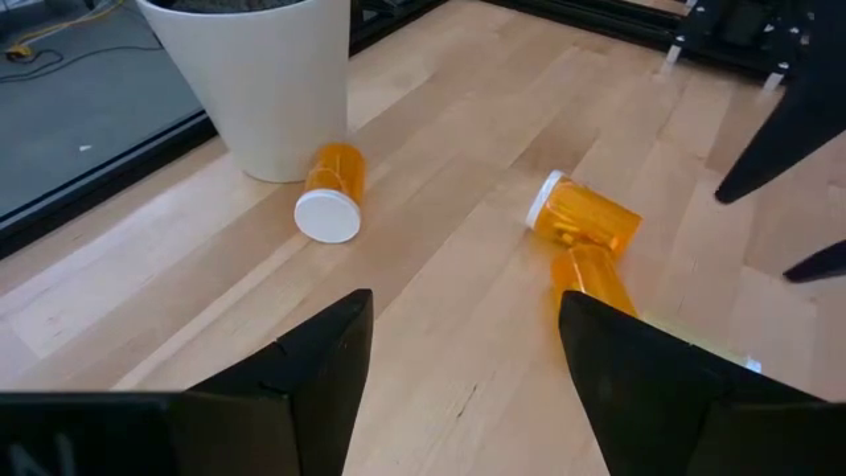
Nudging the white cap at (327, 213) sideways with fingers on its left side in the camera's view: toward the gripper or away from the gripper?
Toward the gripper.
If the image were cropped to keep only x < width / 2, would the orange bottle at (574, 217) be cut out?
Yes.
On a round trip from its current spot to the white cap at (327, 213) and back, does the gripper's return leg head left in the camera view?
No.
